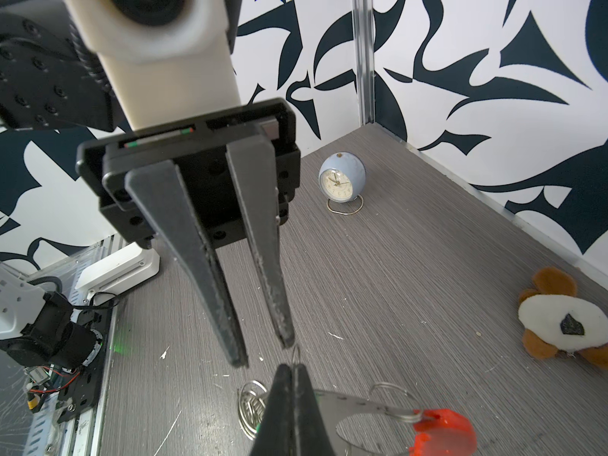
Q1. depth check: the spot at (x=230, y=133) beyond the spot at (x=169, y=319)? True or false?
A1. False.

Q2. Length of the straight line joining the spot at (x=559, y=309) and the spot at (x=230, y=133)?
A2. 39.8 centimeters.

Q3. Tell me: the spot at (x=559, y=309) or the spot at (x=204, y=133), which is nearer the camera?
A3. The spot at (x=204, y=133).

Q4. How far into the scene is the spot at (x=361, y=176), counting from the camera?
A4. 47.9 centimeters.

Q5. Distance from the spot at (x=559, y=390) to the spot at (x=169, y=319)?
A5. 55.9 centimeters.

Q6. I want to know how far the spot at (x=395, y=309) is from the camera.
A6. 38.2 centimeters.

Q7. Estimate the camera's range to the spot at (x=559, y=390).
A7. 28.9 centimeters.

